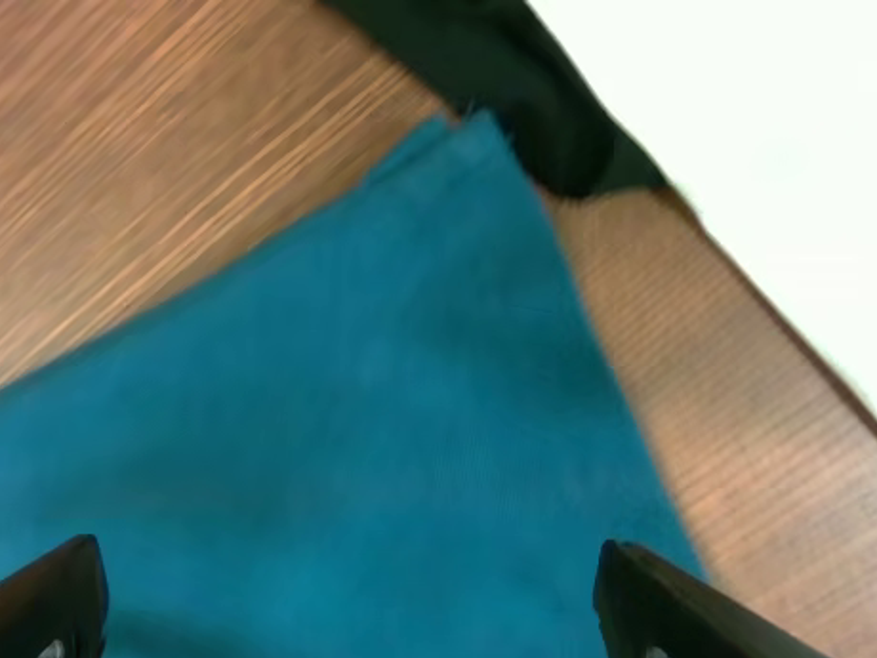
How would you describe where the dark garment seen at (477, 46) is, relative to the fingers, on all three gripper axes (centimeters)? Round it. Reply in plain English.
The hand-frame displacement from the fingertips to the dark garment seen at (477, 46) is 3 centimetres right, 7 centimetres up and 10 centimetres forward.
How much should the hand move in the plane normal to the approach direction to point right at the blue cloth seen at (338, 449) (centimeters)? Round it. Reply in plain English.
To line the gripper up with the blue cloth seen at (338, 449) in its own frame, it should move 1 centimetre left and 3 centimetres down.
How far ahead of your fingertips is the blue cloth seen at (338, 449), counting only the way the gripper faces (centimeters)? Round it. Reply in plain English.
The forward offset of the blue cloth seen at (338, 449) from the gripper's fingertips along the approach axis is 7 centimetres.
